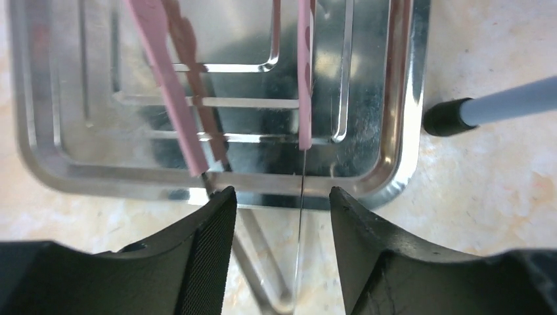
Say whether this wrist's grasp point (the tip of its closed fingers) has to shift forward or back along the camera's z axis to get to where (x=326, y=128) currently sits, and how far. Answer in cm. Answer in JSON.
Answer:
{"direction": "forward", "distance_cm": 2.9}

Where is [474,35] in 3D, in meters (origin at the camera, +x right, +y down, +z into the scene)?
(0.112, -0.071, 0.164)

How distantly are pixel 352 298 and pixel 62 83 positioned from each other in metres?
0.22

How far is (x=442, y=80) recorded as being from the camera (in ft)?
0.55

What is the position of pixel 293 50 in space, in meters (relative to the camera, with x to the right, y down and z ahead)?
(0.007, -0.066, 0.175)

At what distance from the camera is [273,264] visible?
19.4 centimetres

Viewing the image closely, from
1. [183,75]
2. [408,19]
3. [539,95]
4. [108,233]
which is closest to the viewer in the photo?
[539,95]

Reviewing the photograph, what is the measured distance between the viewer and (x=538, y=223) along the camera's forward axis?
0.17 metres

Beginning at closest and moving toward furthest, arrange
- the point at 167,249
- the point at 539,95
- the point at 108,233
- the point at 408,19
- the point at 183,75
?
the point at 167,249
the point at 539,95
the point at 408,19
the point at 183,75
the point at 108,233

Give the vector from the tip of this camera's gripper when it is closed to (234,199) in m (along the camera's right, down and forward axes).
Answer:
(-0.025, 0.002, -0.004)

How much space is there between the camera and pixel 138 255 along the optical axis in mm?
60

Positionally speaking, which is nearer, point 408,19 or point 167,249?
point 167,249

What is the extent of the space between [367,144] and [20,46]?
23.7cm

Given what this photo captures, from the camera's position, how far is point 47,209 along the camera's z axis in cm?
20.8

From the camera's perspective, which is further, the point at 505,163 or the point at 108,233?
the point at 108,233

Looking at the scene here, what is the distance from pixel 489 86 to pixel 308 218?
5.33 inches

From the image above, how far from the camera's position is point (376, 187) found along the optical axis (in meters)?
0.17

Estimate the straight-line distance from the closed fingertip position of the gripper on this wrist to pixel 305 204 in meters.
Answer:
0.03

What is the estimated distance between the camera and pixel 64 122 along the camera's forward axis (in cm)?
19.7

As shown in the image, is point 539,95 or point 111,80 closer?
point 539,95

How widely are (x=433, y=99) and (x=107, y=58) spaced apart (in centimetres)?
21.1

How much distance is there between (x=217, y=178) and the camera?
188mm

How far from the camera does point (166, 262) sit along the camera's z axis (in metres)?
0.06

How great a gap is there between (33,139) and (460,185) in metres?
0.28

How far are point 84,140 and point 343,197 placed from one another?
182 mm

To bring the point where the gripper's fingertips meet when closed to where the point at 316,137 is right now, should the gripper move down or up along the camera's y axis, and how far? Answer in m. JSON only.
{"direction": "up", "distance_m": 0.032}

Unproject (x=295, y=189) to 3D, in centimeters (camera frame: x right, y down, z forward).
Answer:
(0.8, 2.0, 18.2)
